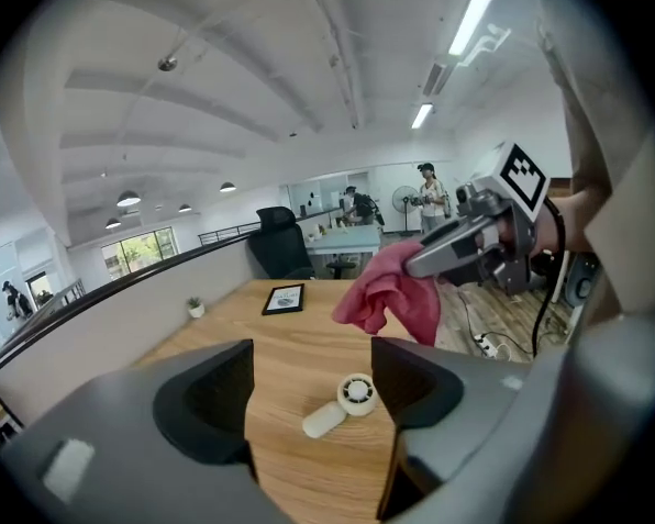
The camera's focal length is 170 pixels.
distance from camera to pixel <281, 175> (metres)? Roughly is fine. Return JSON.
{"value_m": 5.0}
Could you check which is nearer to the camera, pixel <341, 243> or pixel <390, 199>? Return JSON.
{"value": "pixel <341, 243>"}
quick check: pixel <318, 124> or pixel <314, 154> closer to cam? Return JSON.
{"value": "pixel <318, 124>"}
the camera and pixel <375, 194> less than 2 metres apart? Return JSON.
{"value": false}
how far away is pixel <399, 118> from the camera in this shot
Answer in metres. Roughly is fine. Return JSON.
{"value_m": 3.7}
